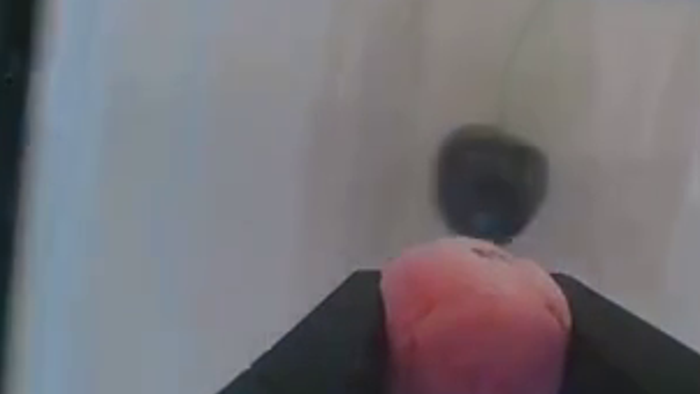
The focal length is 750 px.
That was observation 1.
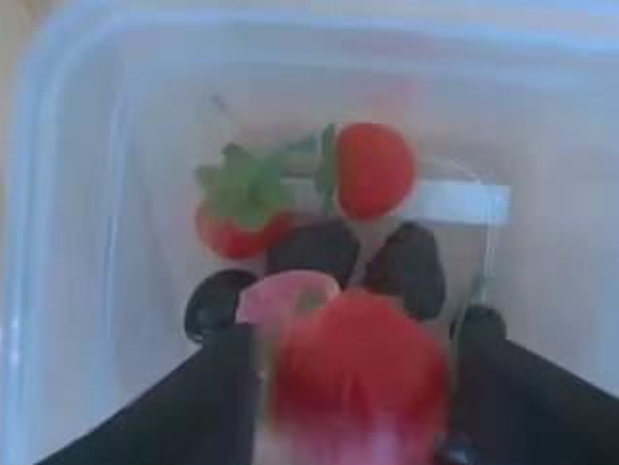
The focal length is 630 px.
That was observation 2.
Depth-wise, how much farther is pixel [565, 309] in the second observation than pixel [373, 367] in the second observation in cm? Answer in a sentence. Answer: Pixel [565, 309] in the second observation sits 7.2 centimetres further back.
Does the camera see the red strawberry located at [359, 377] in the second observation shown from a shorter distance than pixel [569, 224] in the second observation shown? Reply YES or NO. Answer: YES
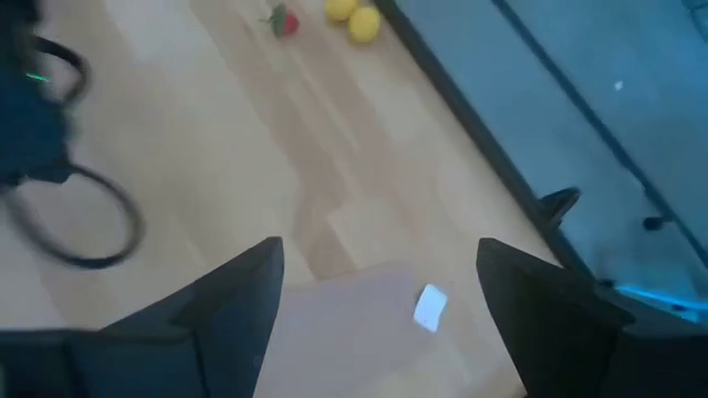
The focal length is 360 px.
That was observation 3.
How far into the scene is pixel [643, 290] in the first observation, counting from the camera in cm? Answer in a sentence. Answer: I'd say 16.3 centimetres.
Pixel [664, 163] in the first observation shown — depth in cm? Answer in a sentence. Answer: Its depth is about 16.0 centimetres.
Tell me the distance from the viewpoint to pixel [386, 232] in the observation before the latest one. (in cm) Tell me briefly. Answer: Around 17.4 centimetres.
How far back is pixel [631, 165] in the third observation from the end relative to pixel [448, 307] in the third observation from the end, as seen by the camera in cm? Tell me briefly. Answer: Estimated 7.1 centimetres.
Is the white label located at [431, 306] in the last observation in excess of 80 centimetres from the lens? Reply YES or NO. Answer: NO
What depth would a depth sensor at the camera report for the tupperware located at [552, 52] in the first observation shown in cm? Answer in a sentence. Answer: The tupperware located at [552, 52] in the first observation shown sits about 16.3 centimetres away.
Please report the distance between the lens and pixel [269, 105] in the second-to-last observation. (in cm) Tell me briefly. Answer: Roughly 18.9 centimetres.
